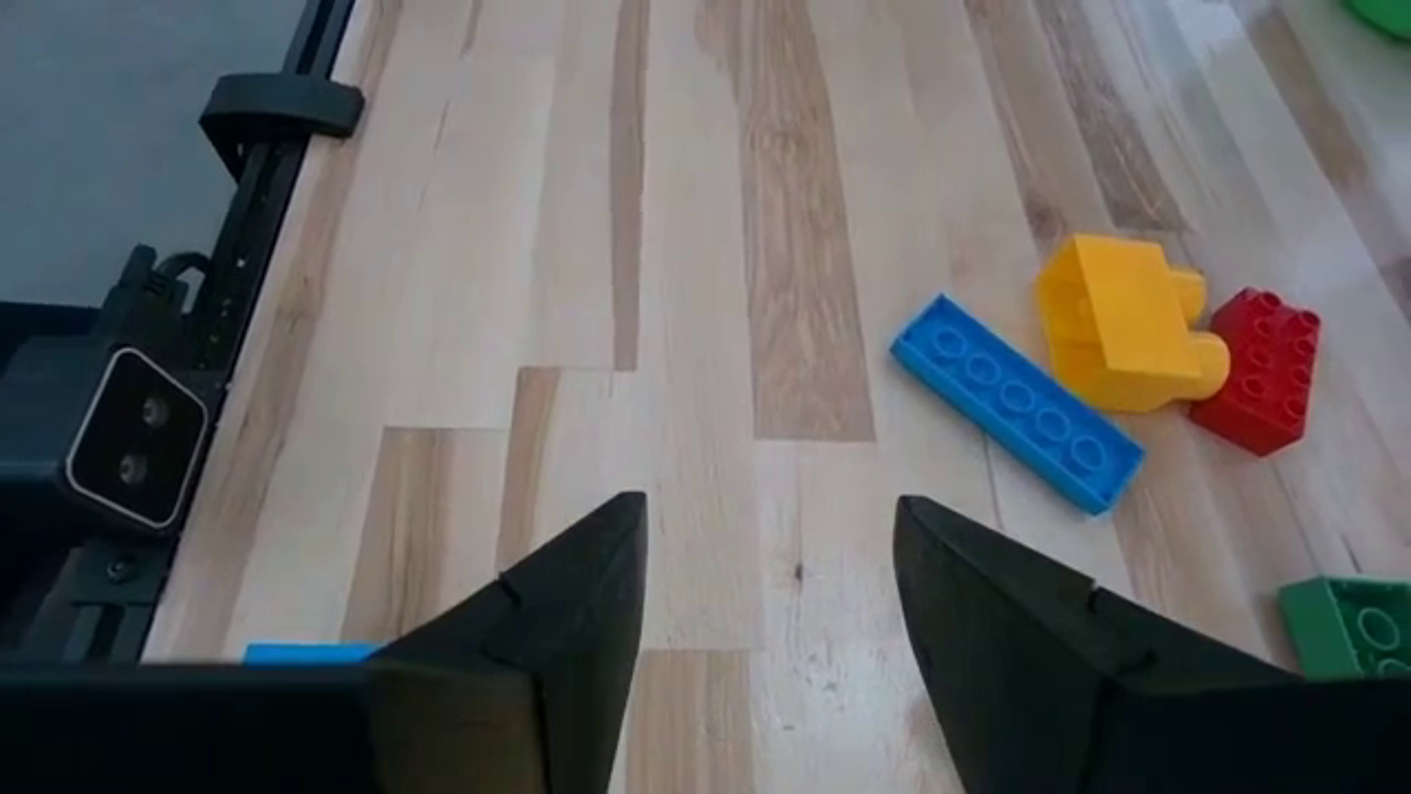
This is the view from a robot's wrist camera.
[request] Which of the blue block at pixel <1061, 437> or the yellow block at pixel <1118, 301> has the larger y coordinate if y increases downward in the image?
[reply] the blue block
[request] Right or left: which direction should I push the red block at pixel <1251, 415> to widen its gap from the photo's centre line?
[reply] right
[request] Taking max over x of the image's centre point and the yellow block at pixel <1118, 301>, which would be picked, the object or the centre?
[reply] the object
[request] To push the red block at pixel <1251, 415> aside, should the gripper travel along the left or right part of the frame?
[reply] right
